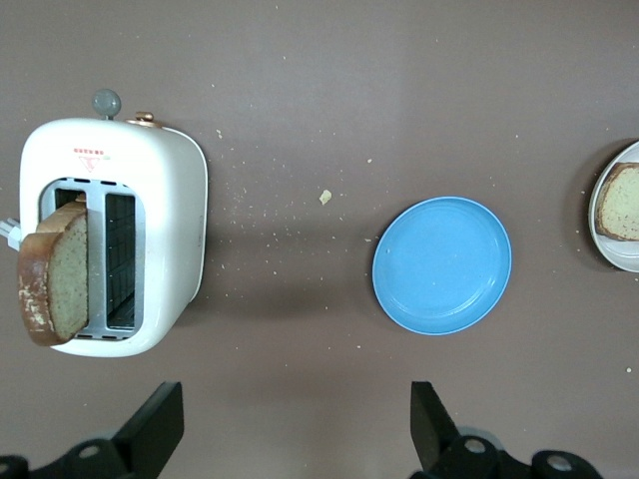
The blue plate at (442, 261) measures 19.6 cm across.
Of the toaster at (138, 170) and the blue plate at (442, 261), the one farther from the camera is the blue plate.
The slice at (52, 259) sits 28.7 cm from the camera.
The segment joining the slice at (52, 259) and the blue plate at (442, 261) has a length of 45.6 cm.
